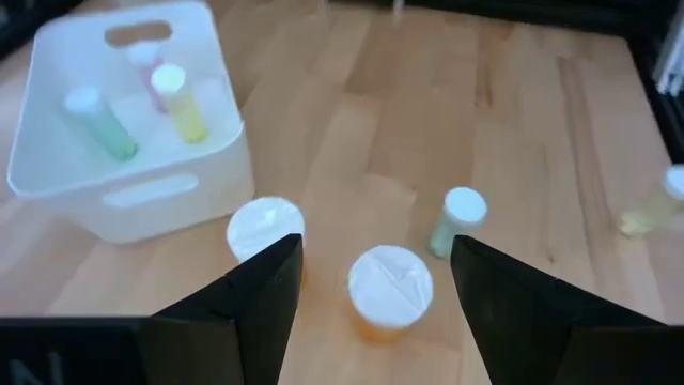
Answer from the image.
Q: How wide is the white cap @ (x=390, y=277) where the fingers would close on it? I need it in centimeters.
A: Something like 4.5 centimeters.
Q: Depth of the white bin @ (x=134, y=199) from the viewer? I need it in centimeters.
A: Around 22.4 centimeters.
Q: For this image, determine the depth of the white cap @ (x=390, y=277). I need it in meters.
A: That's 0.187 meters.
